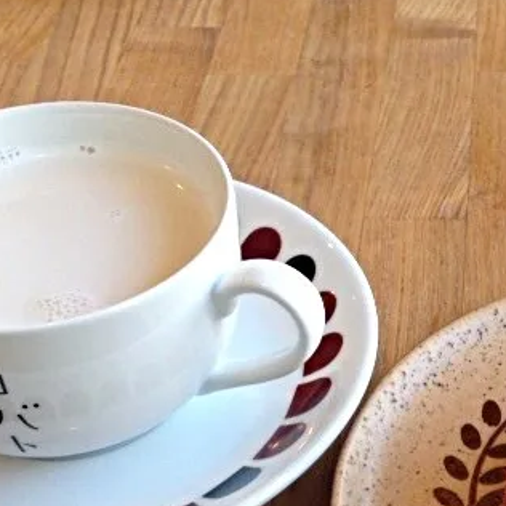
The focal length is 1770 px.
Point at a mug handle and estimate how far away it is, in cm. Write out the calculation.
Pixel: (285, 298)
Edges: (250, 383), (285, 265)
Apparent span = sqrt((285 - 250)^2 + (383 - 265)^2) = 123 px
Real span ≈ 3.4 cm
Depth = focal length * real span / apparent span = 1770 * 3.4 / 123 = 48.9 cm
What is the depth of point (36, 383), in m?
0.47
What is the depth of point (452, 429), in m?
0.52
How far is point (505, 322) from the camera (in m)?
0.55
